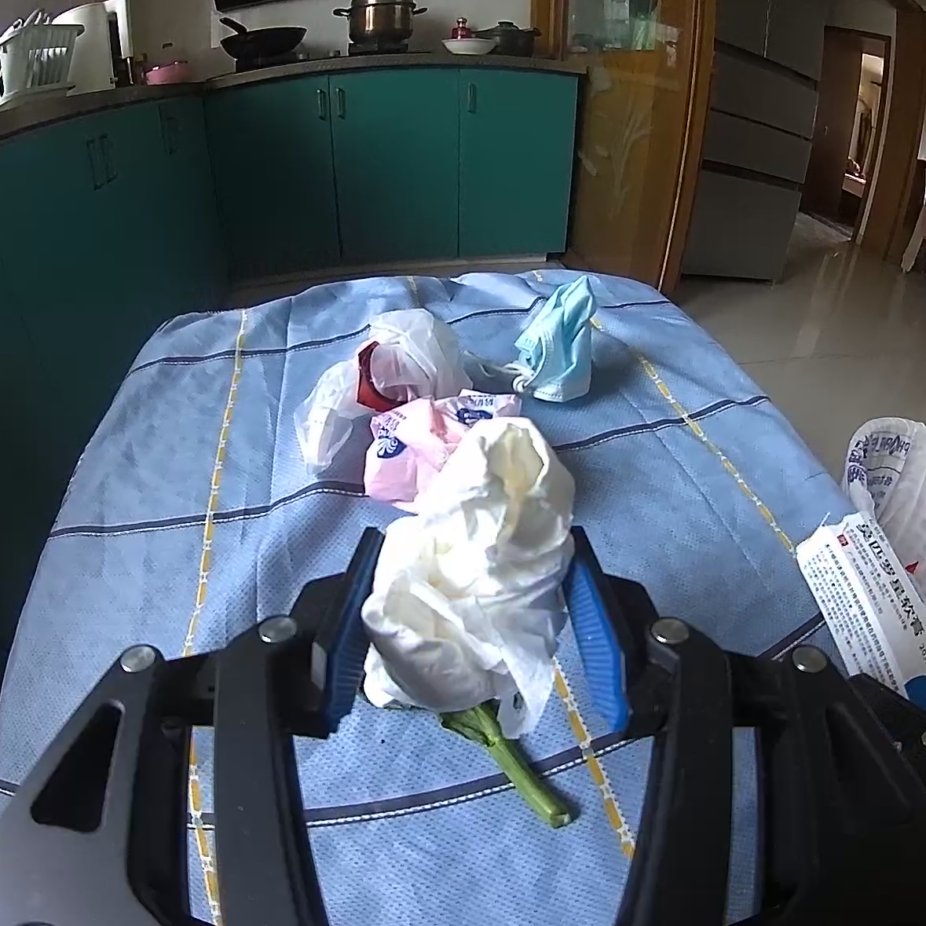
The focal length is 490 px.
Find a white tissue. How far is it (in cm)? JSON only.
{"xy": [462, 614], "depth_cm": 9.8}
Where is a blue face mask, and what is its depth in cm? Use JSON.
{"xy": [554, 345], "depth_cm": 29.5}
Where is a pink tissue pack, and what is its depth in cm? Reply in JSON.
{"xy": [414, 437], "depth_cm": 21.8}
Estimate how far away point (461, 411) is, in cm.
22.8
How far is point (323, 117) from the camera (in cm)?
129.4
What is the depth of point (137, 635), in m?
0.179
